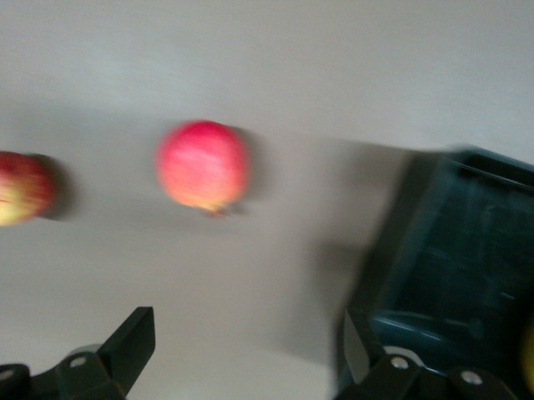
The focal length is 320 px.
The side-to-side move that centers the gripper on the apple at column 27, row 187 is 22.2 cm left.
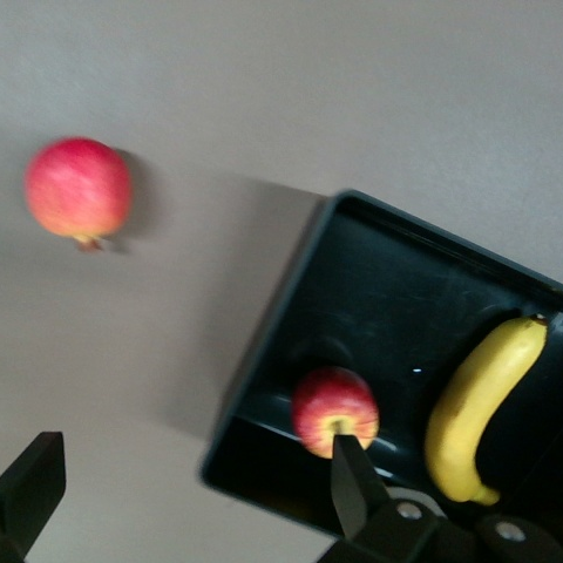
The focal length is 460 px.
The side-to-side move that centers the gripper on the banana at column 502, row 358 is 23.5 cm right.
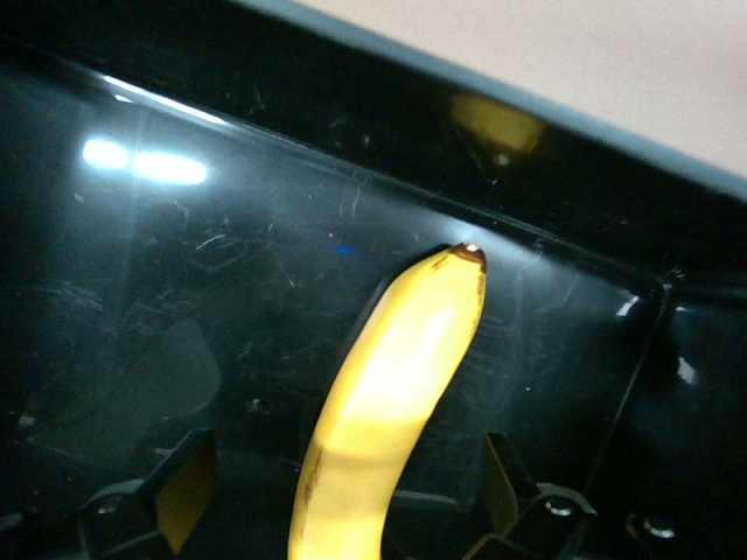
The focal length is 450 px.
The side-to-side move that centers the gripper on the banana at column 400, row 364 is 1.8 cm right.
